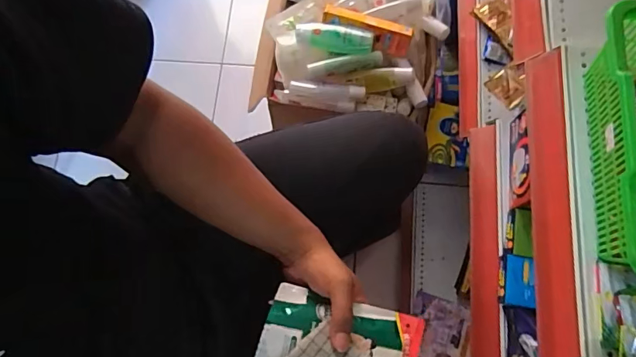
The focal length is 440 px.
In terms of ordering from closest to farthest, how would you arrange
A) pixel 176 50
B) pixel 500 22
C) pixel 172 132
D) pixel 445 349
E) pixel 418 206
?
pixel 172 132, pixel 500 22, pixel 445 349, pixel 418 206, pixel 176 50

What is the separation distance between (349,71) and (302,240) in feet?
1.299

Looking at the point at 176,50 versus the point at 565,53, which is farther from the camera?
the point at 176,50

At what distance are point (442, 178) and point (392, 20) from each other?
0.382 metres

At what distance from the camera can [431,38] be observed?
0.855 m

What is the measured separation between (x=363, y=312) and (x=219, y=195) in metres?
0.205

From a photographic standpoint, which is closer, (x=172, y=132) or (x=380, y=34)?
(x=172, y=132)

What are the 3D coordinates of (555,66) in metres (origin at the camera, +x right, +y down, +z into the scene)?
(0.251, -0.119, 0.467)

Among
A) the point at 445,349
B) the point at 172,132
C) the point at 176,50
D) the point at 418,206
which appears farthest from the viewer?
the point at 176,50

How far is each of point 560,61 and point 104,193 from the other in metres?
0.529

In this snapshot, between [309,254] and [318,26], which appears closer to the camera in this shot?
[309,254]

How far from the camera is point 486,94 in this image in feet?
2.442

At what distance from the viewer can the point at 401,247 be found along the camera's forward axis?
40.01 inches

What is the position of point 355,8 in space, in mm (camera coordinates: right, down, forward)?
(68, -310, 806)

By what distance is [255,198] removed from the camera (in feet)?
1.605

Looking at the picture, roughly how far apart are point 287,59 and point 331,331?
1.682 ft

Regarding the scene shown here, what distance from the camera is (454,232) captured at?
0.973 m

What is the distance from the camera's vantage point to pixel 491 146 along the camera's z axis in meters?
0.651

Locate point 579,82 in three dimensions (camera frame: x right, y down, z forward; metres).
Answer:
(0.268, -0.099, 0.453)

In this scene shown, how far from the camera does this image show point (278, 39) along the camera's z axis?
0.796 metres

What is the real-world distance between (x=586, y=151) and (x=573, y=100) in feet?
0.197

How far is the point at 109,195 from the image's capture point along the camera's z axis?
0.518m

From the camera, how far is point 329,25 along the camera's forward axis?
778 millimetres
